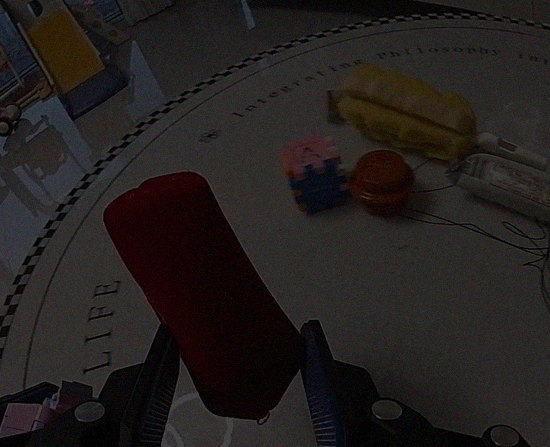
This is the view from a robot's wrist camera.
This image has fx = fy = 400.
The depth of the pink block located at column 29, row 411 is 0.111 m.
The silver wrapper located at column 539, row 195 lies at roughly 0.206 m from the camera.
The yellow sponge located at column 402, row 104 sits 0.272 m from the camera.
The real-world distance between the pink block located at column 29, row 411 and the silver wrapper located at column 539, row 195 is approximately 0.277 m.
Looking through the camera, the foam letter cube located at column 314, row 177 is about 0.263 m away.
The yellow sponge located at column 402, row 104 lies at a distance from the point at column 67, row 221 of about 0.327 m.
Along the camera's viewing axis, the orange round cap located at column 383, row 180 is 0.242 m out.
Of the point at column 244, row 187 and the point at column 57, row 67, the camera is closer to the point at column 244, row 187.
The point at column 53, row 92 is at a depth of 2.340 m.
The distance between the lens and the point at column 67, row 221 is 0.369 m.
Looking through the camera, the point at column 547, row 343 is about 0.171 m away.
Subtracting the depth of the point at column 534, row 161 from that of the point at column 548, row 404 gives -0.086 m.
